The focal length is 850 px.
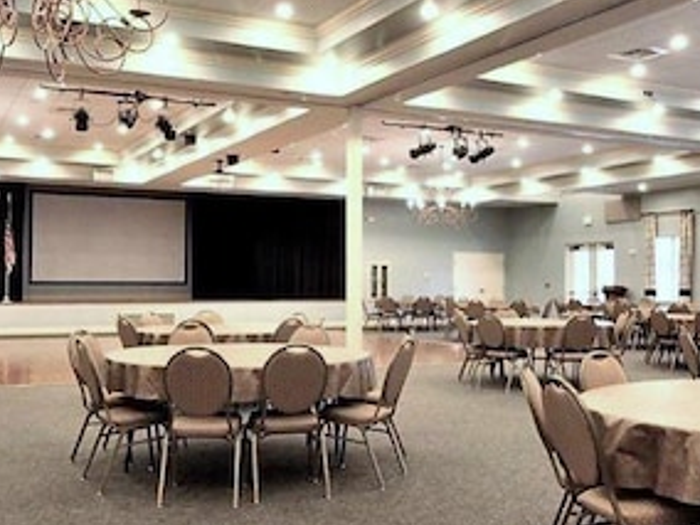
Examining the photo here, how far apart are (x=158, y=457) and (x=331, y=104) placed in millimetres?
5767

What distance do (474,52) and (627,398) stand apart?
5277mm

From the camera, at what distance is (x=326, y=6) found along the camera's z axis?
8.99m

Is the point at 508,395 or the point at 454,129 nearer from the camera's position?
the point at 508,395

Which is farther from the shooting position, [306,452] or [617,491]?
[306,452]

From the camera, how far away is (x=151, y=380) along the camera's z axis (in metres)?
5.42

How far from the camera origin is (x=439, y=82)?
9682 millimetres

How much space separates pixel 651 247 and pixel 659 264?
48 cm

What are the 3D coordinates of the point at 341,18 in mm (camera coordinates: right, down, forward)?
(-97, -2687, 9320)

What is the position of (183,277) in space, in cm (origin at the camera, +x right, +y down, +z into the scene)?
(-474, 42, 2400)

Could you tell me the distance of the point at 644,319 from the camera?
1468 centimetres

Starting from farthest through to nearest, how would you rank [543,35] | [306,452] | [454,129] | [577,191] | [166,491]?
1. [577,191]
2. [454,129]
3. [543,35]
4. [306,452]
5. [166,491]

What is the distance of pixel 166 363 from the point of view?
17.7 feet

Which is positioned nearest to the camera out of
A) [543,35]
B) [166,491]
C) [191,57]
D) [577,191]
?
[166,491]

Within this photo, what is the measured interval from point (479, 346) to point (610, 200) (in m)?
13.0

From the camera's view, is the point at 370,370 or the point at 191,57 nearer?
the point at 370,370

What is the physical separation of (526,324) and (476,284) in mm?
16590

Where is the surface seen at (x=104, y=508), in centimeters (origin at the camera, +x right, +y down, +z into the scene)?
(-146, 147, 503)

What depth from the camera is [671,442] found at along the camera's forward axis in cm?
329

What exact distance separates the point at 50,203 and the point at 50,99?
9634 millimetres

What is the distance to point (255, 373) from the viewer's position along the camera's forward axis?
540 centimetres

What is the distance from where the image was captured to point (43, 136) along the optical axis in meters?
17.1

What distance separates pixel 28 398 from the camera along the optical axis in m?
9.46
